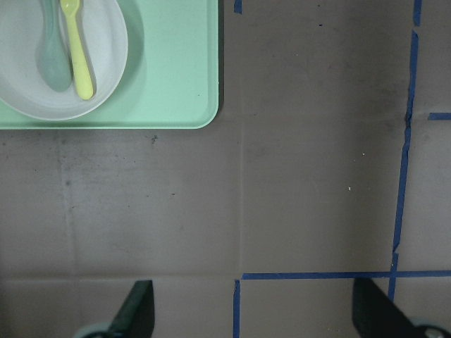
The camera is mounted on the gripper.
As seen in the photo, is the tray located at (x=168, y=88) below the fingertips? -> No.
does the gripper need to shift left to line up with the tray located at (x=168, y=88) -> yes
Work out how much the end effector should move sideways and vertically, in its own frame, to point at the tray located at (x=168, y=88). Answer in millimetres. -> You'd move 93 millimetres to the left and 137 millimetres up.
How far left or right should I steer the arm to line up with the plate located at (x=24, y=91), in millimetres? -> Approximately 283 millimetres to the left.
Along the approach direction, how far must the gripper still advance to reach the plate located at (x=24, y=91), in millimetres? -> 284 millimetres or so.
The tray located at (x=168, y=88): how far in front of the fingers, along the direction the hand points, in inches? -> Roughly 11.5 inches.
